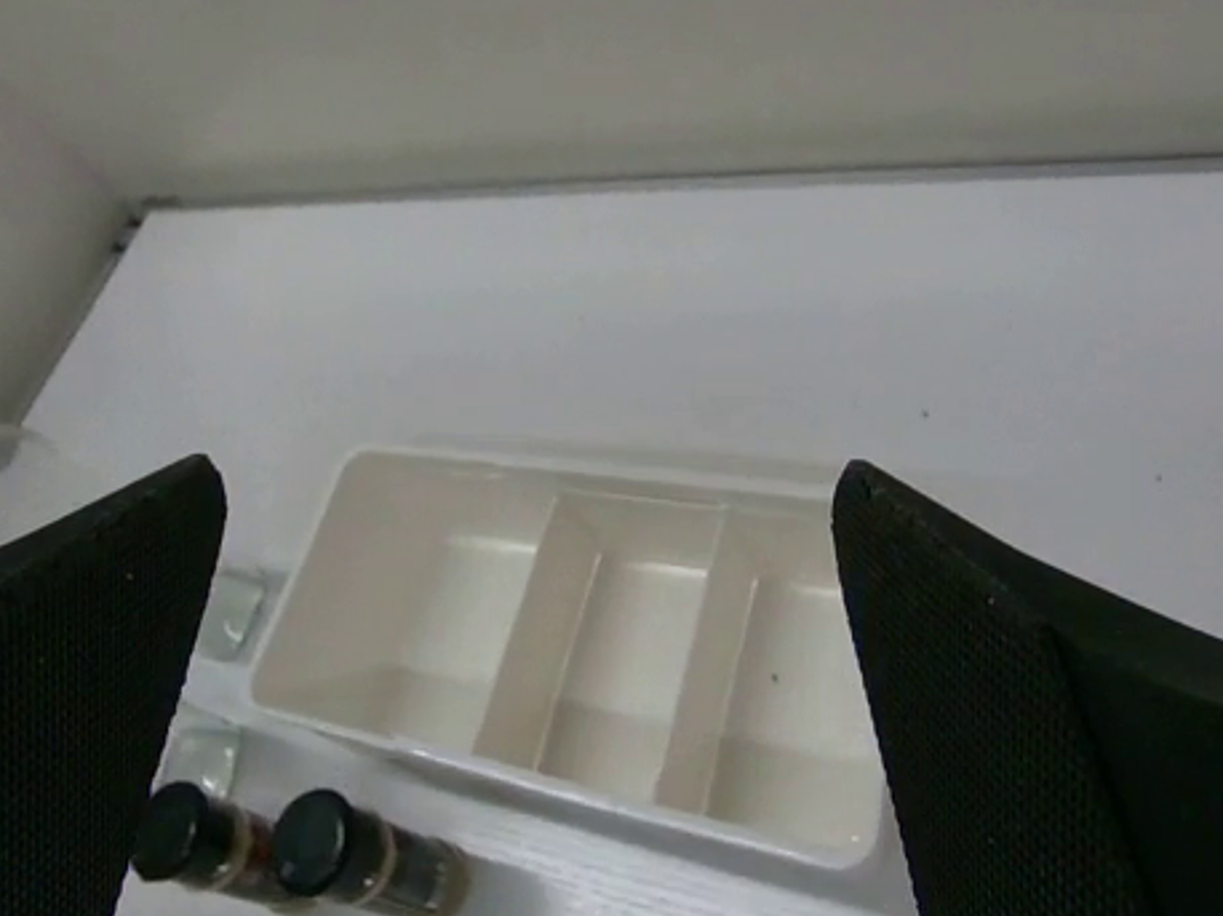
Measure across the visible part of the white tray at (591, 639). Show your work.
True span ≈ 14.2 cm
Opposite edges: (555, 796), (631, 480)
Span in the image = √((631 - 555)² + (796 - 480)²) = 325 px
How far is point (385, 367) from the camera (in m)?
0.71
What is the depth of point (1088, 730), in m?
0.07
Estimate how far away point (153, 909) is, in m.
0.55
